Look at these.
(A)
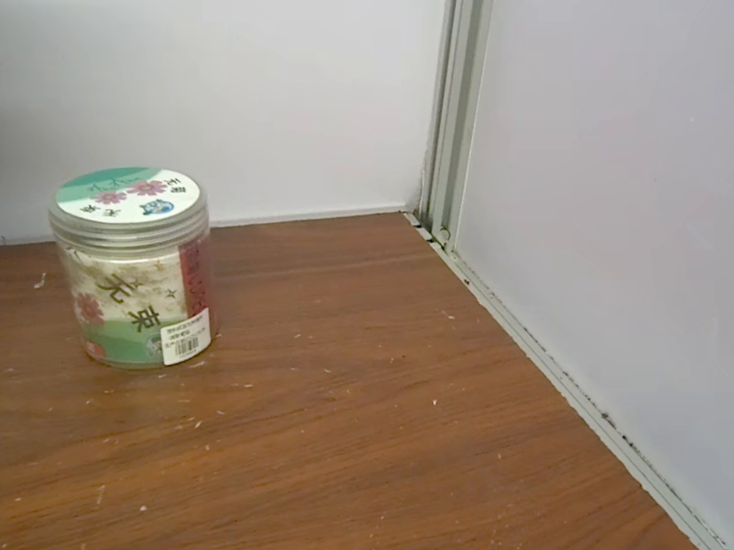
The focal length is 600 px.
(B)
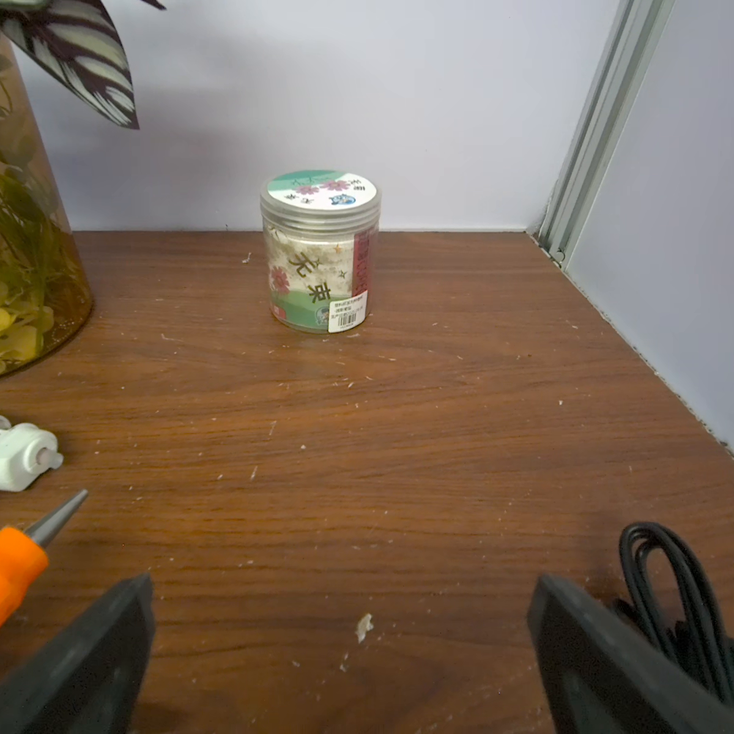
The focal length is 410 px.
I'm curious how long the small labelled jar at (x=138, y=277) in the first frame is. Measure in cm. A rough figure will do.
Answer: around 11 cm
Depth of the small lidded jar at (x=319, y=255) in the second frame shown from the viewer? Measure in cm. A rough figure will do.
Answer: around 28 cm
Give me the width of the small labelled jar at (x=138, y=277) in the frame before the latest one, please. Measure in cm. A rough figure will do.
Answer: around 8 cm
